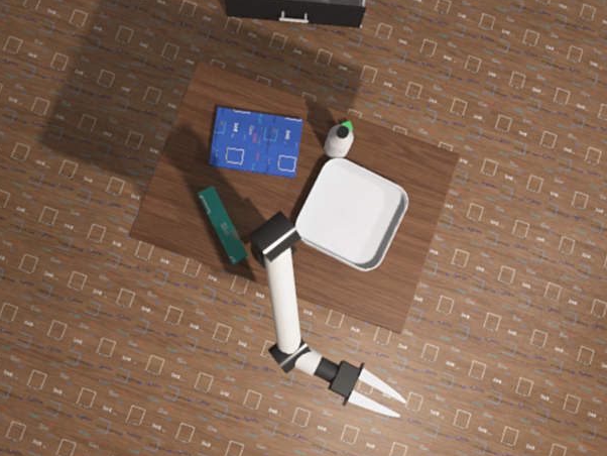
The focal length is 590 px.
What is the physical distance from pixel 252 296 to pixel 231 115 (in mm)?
921

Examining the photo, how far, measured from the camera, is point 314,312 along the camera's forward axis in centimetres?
230.2

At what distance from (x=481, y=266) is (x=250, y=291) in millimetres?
926

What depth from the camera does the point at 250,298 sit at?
90.36 inches

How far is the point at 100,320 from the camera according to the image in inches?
88.66

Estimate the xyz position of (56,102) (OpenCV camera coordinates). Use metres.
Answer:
(-0.982, -0.500, 2.352)

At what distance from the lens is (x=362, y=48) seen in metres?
2.454

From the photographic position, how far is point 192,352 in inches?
88.81

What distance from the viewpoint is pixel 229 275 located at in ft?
7.552

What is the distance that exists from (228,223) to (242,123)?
27.3 cm

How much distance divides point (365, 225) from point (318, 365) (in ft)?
1.342

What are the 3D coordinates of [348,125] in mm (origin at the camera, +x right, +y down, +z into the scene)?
(120, -273, 1580)

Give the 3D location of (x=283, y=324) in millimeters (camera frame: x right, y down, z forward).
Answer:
(-43, 211, 1289)

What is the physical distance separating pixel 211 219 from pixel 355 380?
539 millimetres

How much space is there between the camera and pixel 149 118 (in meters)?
2.365

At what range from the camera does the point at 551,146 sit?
2.445m

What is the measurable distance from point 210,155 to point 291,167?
0.221 meters

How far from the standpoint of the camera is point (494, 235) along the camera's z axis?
2.383 m
